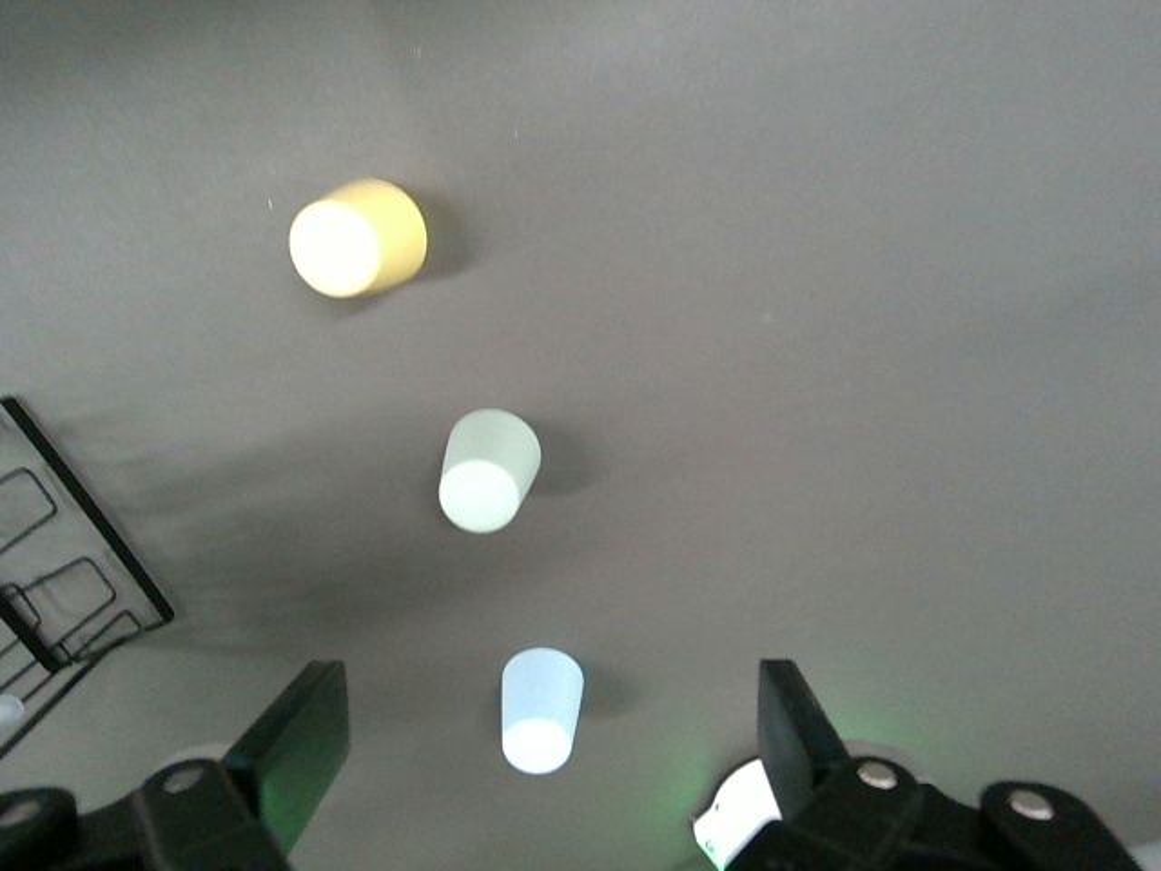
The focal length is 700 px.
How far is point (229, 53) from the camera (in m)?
0.464
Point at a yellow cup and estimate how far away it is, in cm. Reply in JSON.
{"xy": [360, 236], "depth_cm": 42.8}
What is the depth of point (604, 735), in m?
0.681
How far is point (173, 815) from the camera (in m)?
0.096
